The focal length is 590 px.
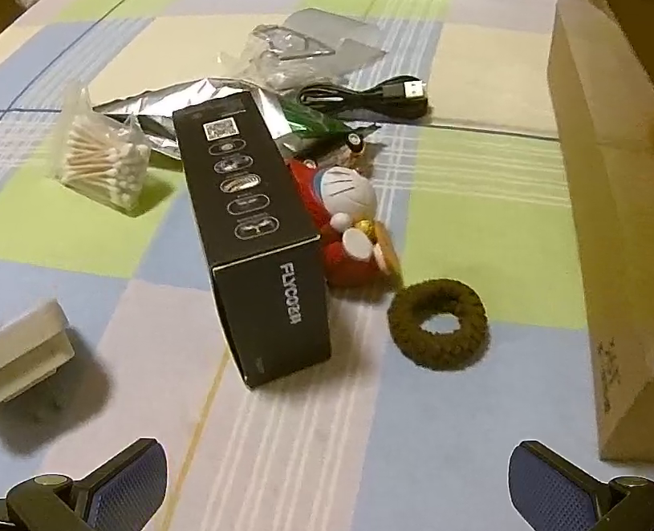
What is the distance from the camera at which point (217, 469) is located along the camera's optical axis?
0.243m

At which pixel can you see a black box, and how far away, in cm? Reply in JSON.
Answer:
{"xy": [258, 232], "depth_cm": 22.8}

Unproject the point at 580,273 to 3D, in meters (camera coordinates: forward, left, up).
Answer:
(0.310, -0.139, -0.003)

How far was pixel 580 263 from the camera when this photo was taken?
0.315 metres

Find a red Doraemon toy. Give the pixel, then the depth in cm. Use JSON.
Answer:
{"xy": [343, 224], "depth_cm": 28.9}

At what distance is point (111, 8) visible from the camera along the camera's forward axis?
60.2cm

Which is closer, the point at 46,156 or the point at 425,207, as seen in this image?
the point at 425,207

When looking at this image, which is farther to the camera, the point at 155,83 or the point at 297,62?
the point at 155,83

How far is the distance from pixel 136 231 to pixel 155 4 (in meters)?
0.367

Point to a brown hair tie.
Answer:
[439,322]

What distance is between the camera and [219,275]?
0.717ft

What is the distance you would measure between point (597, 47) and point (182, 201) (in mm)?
259

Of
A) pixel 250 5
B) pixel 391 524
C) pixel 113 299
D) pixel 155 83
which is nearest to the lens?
pixel 391 524

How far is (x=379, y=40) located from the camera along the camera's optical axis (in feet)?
1.643

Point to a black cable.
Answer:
(367, 97)

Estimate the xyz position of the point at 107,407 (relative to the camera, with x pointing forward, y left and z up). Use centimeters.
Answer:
(26.6, 10.4, -6.6)

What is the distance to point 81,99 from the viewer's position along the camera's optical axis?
37.3 cm

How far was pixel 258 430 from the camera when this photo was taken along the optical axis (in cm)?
25.6

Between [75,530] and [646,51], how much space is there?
1.594 feet

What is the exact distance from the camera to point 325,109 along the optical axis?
42.0 centimetres

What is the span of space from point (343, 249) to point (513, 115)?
0.209m
